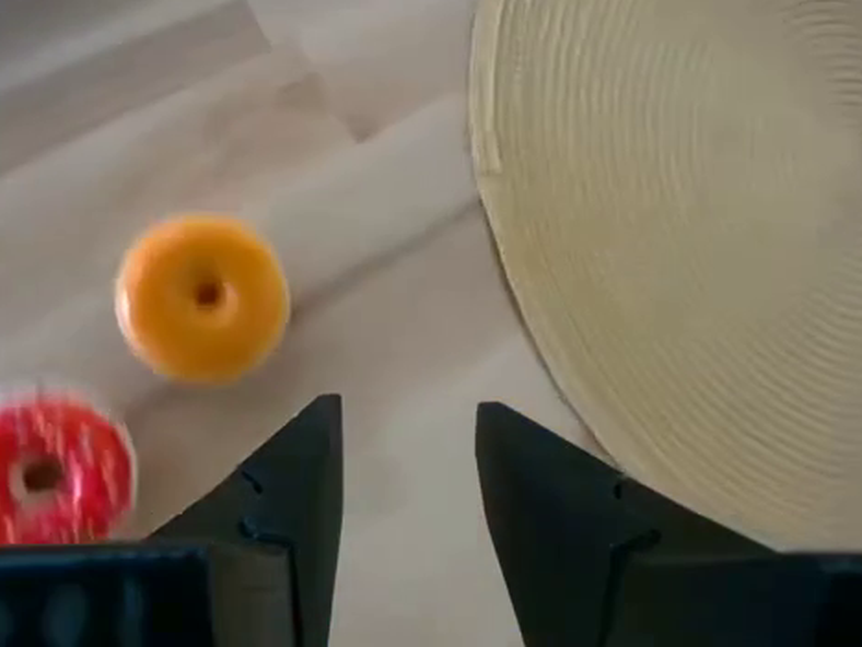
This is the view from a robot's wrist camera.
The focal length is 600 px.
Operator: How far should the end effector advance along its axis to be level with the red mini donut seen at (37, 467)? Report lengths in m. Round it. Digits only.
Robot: 0.03
